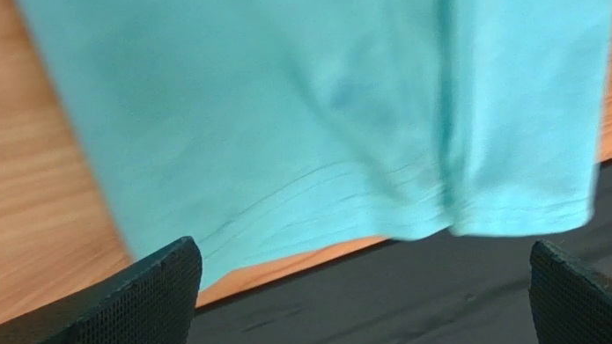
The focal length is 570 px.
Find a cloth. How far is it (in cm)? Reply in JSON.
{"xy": [320, 19], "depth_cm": 20.9}
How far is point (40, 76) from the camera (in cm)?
17.7
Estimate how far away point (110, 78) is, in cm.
18.6
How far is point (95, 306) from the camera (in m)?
0.096
